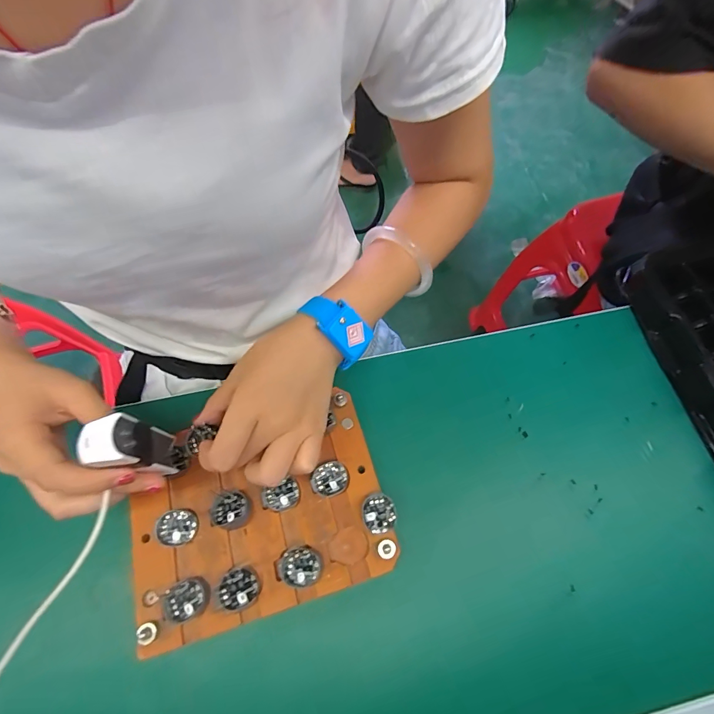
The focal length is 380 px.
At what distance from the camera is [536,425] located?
1.134 ft

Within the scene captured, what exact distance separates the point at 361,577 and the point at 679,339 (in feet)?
1.173

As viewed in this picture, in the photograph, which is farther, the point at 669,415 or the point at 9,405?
the point at 669,415

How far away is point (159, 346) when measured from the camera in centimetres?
30.9

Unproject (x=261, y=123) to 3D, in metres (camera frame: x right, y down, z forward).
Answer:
(-0.042, -0.103, 0.168)

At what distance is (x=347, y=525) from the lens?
300 mm

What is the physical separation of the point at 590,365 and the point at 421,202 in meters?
0.228

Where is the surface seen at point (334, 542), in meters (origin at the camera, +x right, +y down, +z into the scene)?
(-0.017, 0.140, 0.294)

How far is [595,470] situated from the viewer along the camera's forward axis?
0.328 metres

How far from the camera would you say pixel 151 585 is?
0.910 feet

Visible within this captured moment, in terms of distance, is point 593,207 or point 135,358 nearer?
point 135,358

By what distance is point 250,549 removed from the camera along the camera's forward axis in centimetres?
29.1

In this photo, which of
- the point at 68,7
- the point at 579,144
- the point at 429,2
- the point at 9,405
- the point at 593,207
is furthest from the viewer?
the point at 579,144

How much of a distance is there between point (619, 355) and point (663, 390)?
47 mm

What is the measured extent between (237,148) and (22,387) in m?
0.221

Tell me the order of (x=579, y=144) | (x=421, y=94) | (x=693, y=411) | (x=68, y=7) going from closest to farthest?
(x=68, y=7)
(x=421, y=94)
(x=693, y=411)
(x=579, y=144)

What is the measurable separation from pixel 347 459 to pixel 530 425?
0.546 ft

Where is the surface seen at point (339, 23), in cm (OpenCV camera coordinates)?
(-0.7, -13.6, 15.5)

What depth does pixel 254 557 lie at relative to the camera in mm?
288

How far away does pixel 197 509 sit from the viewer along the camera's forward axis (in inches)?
11.86

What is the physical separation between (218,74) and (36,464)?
0.226 metres

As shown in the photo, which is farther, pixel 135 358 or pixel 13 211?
pixel 135 358

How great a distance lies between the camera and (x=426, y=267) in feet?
1.021
